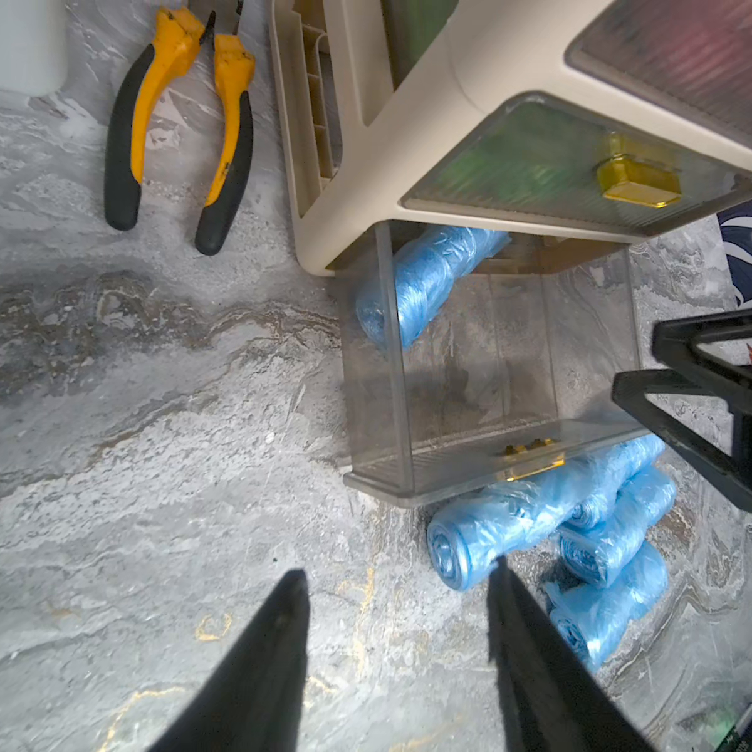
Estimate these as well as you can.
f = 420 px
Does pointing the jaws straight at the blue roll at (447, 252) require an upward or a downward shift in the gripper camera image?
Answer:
up
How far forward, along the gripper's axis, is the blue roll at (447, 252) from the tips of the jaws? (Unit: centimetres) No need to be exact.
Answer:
16
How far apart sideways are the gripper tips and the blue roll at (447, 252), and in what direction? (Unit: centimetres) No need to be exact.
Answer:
2 right
